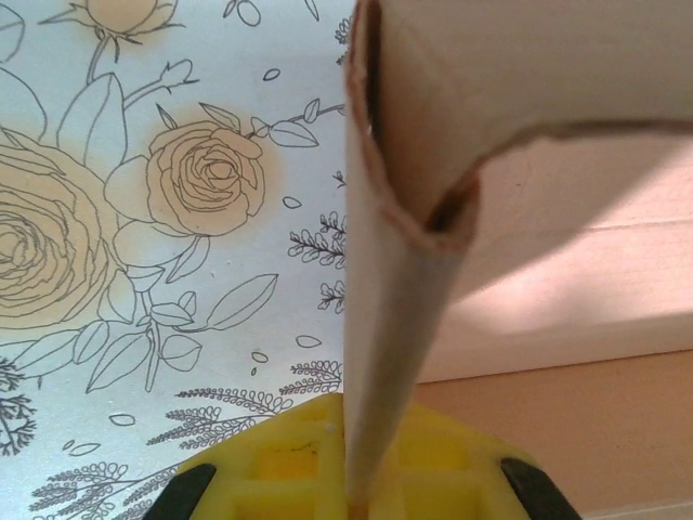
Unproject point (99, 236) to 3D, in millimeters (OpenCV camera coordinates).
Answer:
(-55, -5, 91)

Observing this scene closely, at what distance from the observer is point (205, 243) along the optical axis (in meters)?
0.10

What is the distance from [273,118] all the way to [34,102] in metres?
0.05

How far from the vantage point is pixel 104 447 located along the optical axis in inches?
3.92

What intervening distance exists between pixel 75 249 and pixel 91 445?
0.05 meters

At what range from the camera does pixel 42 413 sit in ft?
0.31

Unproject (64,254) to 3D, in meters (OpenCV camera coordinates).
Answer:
(-0.061, -0.001, 0.090)

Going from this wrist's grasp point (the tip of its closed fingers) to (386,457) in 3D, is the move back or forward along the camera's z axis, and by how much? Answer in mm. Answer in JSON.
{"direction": "back", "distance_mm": 30}

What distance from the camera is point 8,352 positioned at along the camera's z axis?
0.09m

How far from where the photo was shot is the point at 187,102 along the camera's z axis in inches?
3.65

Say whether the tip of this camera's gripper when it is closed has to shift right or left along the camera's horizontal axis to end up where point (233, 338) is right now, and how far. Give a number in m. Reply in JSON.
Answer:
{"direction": "left", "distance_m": 0.031}

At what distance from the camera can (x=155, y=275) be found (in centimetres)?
9.7

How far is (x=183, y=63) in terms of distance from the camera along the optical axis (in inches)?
3.59

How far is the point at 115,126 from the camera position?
89mm

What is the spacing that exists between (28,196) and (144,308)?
0.03 metres

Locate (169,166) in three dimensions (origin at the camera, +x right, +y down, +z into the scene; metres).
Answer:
(-0.040, -0.021, 0.094)

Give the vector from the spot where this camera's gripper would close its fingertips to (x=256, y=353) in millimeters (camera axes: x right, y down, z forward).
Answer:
(-26, -10, 15)

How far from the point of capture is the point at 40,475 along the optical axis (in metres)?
0.10

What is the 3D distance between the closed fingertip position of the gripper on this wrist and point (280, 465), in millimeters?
25

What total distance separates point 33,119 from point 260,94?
4.6cm

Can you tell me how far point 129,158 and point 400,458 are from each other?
8.1 cm

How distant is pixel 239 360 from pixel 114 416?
0.103 feet
